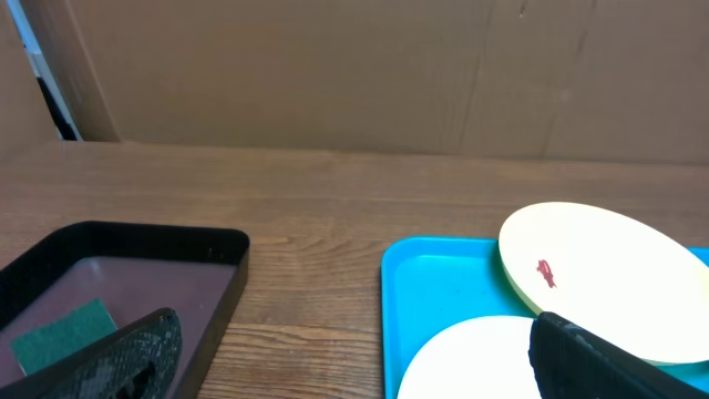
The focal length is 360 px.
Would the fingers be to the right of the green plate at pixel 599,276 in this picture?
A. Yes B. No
B.
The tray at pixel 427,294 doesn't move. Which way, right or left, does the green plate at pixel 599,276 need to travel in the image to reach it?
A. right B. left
B.
